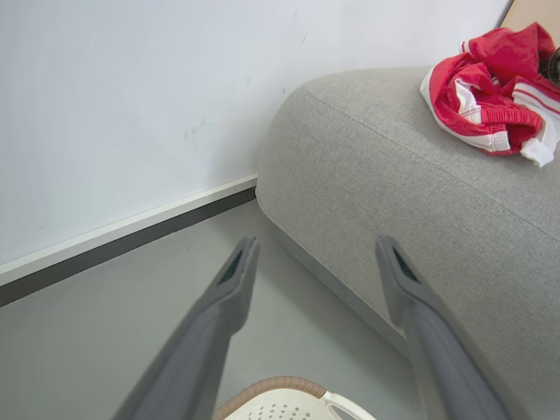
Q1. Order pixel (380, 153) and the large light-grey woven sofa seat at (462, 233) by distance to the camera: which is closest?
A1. The large light-grey woven sofa seat at (462, 233).

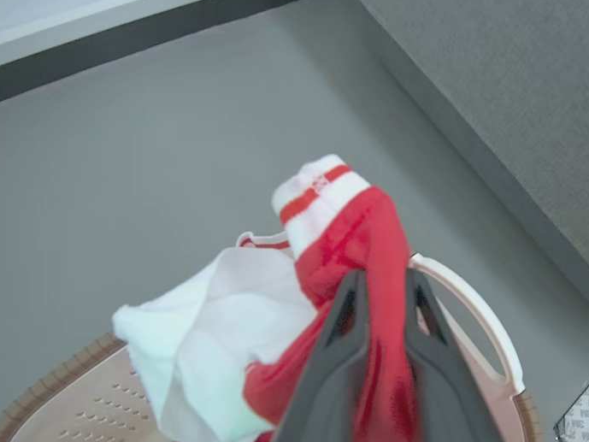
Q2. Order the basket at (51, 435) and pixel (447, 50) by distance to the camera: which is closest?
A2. The basket at (51, 435).

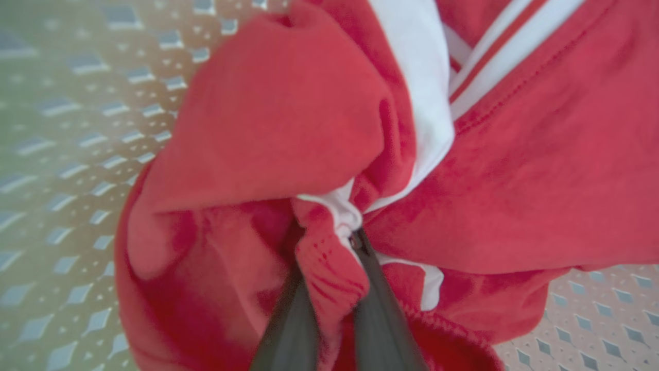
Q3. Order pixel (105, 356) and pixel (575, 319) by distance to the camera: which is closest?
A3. Pixel (105, 356).

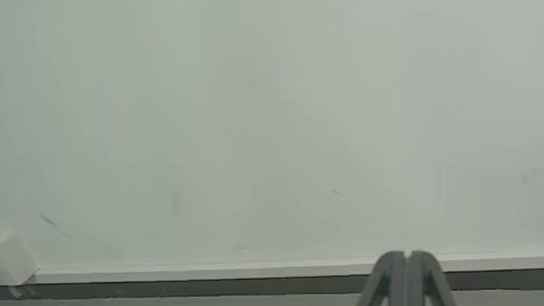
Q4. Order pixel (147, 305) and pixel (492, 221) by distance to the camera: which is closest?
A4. Pixel (492, 221).

